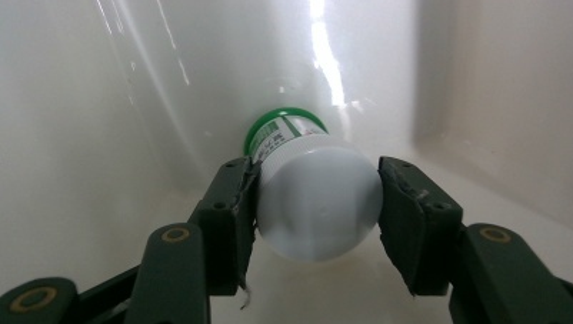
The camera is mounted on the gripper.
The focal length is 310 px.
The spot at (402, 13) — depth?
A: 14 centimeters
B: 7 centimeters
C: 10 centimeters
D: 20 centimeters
A
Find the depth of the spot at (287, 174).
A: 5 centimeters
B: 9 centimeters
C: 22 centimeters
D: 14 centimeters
B
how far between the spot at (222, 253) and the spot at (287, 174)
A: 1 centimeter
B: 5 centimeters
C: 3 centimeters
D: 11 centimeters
C
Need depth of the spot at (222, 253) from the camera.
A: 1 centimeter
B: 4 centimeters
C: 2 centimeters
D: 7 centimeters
D
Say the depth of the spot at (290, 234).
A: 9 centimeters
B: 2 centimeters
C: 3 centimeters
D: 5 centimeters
A
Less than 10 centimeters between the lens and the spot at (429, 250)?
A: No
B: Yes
B
